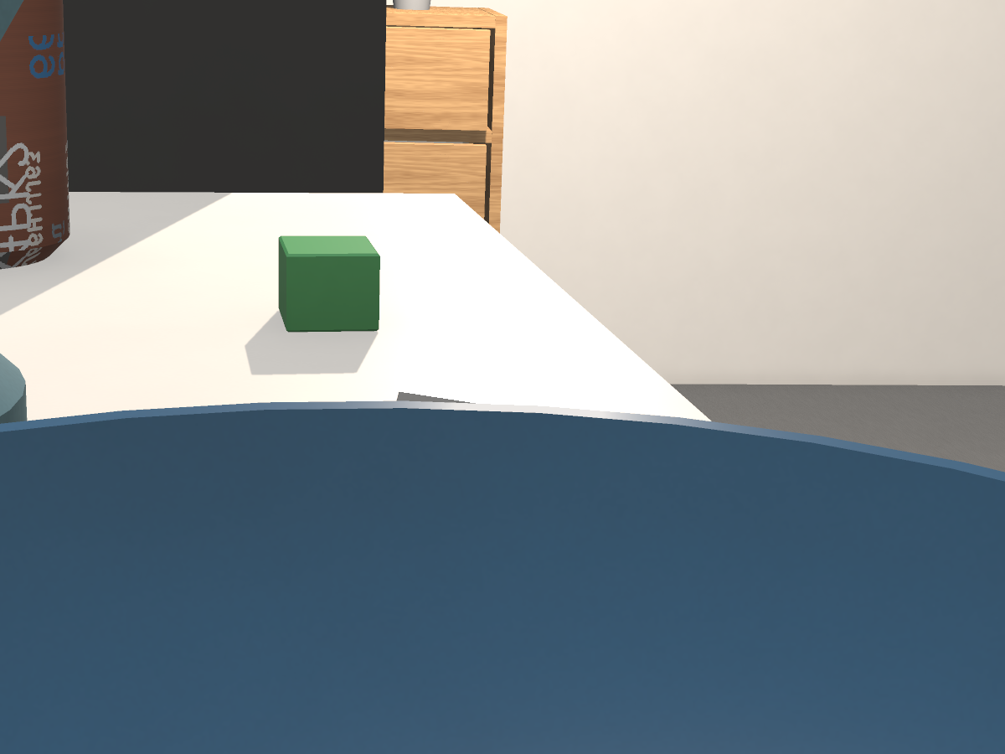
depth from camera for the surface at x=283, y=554 Roughly 7.2 in from the viewpoint.
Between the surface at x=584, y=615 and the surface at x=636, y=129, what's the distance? My estimate is 131.0 in.
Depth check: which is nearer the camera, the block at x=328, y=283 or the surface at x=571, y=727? The surface at x=571, y=727 is closest.
